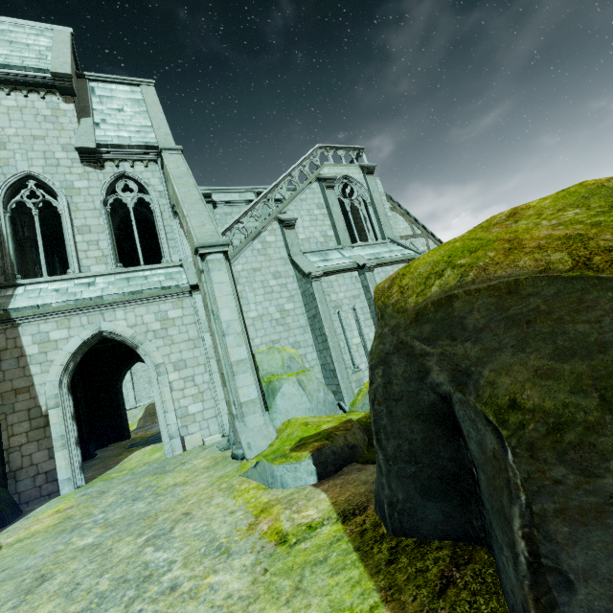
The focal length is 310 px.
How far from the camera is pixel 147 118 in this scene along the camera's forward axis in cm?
1501

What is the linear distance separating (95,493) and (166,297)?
6.46 meters

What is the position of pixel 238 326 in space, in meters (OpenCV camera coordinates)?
(-1.85, 0.54, 8.38)

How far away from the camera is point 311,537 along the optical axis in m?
3.66

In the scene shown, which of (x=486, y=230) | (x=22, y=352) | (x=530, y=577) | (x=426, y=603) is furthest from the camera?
(x=22, y=352)

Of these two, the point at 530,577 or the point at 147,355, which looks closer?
the point at 530,577

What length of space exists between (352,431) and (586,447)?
5.34 metres

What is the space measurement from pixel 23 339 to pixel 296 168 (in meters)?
14.4

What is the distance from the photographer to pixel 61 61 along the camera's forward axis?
1298 cm

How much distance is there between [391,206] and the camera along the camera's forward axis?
950 inches

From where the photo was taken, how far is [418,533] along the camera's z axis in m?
3.14

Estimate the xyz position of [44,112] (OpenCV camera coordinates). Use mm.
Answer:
(-10670, -7900, 12484)

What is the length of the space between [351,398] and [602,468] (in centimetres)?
1228

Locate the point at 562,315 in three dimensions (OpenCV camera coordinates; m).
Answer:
(1.96, 0.07, 2.35)

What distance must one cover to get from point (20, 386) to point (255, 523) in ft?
32.0

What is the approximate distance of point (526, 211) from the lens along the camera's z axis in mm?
4059

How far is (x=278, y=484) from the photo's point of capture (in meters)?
5.30

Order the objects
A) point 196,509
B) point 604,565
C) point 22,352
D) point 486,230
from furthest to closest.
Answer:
1. point 22,352
2. point 196,509
3. point 486,230
4. point 604,565

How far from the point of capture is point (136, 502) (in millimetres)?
6703

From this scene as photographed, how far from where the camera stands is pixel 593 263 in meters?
2.40

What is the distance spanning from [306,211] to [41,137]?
11.7m

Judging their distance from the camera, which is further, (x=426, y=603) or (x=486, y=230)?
(x=486, y=230)

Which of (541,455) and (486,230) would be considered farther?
(486,230)
